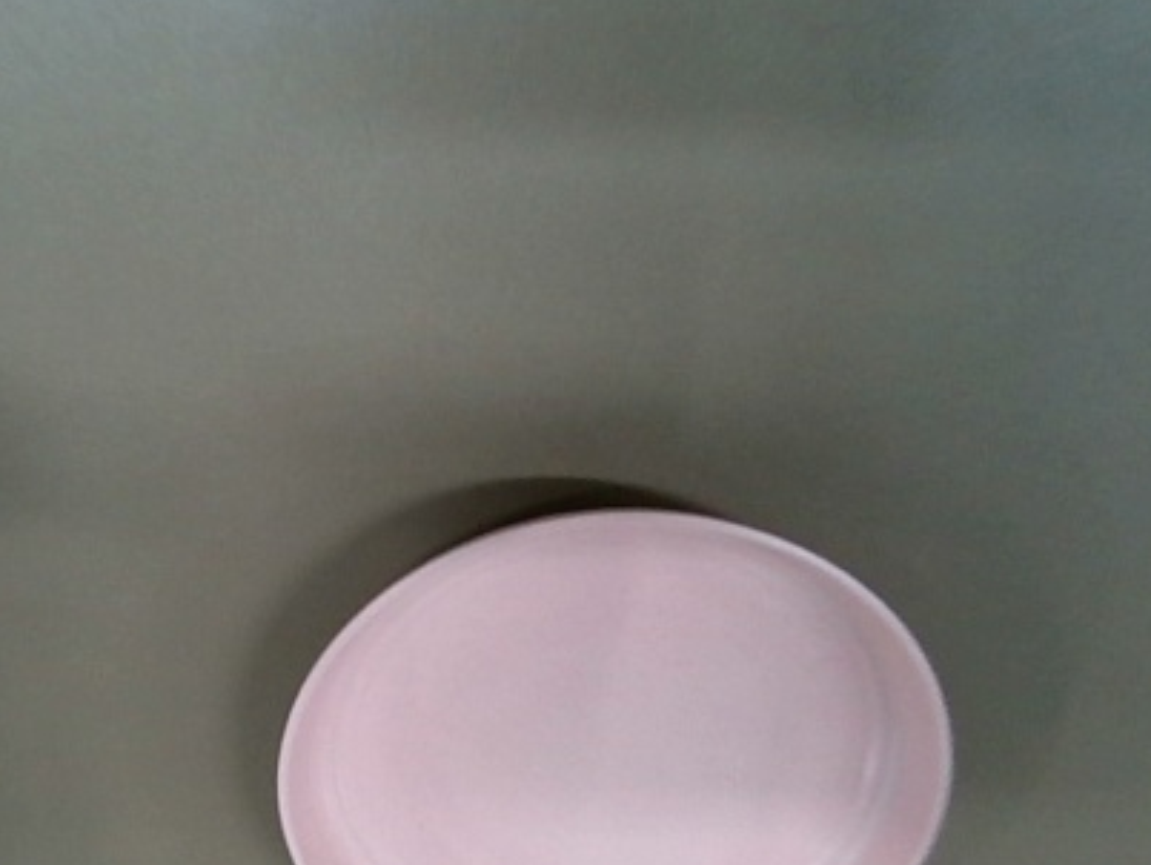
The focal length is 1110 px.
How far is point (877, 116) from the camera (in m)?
0.260
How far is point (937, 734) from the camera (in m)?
0.315
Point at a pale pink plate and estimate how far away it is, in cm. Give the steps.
Location: (596, 723)
Endpoints: (295, 858), (930, 674)
Size in the image = √((930 - 295)² + (858 - 674)²) = 661 px
Physical size ≈ 19.4 cm
Depth = focal length × physical size / size in the image = 1110 × 19.4 / 661 = 32.6 cm
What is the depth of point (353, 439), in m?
0.302
